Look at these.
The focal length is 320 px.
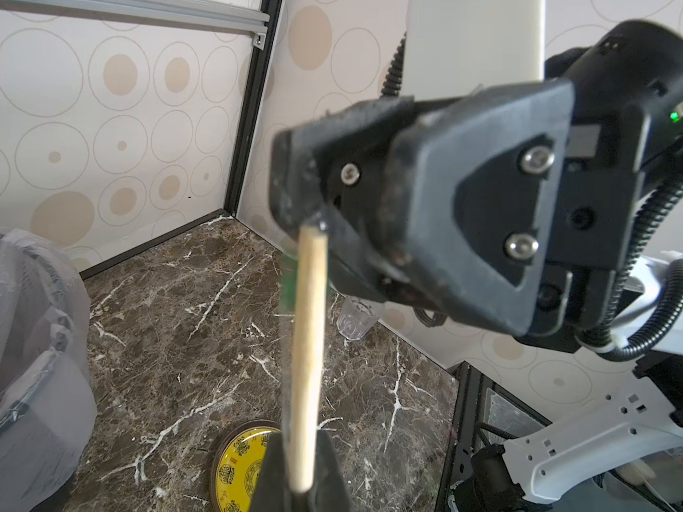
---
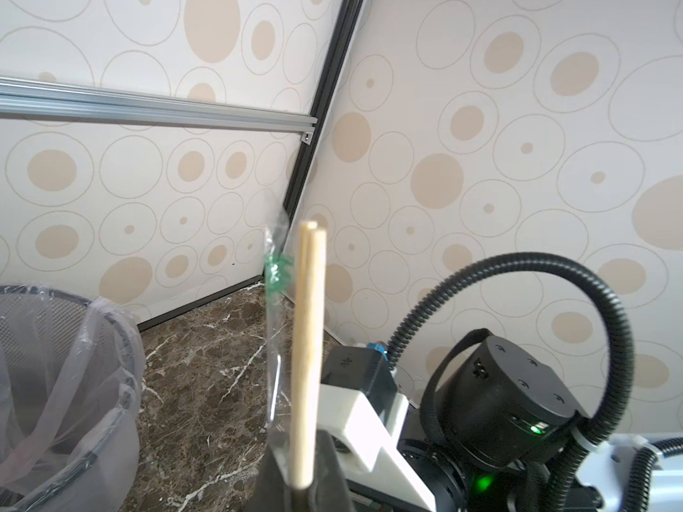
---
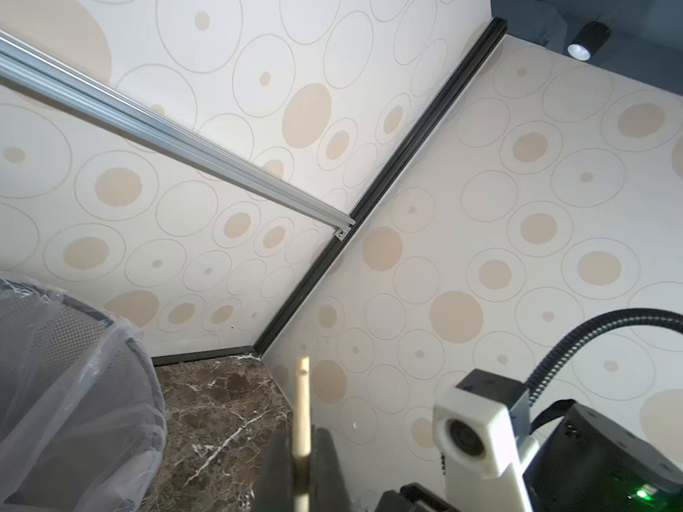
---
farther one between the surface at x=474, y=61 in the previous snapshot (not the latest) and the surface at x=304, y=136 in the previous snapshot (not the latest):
the surface at x=304, y=136 in the previous snapshot (not the latest)
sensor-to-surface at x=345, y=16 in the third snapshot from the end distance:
25.2 inches
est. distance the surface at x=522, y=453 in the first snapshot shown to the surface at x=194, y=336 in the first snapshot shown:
20.7 inches
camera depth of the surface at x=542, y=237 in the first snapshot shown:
3.7 inches
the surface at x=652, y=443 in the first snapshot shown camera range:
14.2 inches
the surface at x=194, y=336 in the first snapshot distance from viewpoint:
22.0 inches
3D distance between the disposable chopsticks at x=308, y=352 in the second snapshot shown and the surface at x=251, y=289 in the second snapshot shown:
33.8 inches
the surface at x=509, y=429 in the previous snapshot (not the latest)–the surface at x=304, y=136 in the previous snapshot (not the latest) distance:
28.9 inches
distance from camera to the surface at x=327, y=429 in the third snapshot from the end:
21.5 inches
